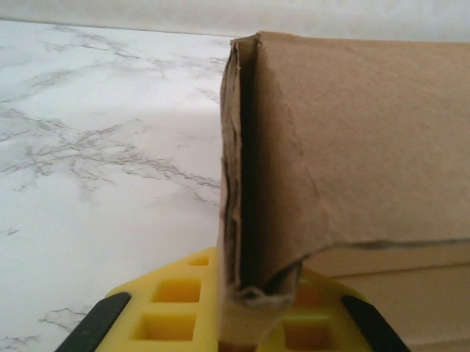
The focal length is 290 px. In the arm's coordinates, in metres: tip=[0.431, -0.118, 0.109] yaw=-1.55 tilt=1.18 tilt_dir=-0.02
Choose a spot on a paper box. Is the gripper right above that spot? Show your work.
Paper box: at (352, 147)
Going straight down, the gripper lands at: (221, 322)
Gap right in the image ≈ 0.018 m
Gap up in the image ≈ 0.006 m
Image right, in the arm's axes = (cos(yaw), sin(yaw)) = (cos(-1.55), sin(-1.55)) = (0.021, -1.000)
Image up, in the arm's axes = (-sin(yaw), cos(yaw)) = (1.000, 0.021)
Move = gap right × image right + gap up × image up = 0.018 × (0.021, -1.000) + 0.006 × (1.000, 0.021) = (0.006, -0.018) m
Goal = tip + move = (0.431, -0.118) + (0.006, -0.018) = (0.437, -0.136) m
Distance to move = √(0.006² + (-0.018)²) = 0.019 m
Lined up (within 0.02 m)? 0.019 < 0.02, so yes
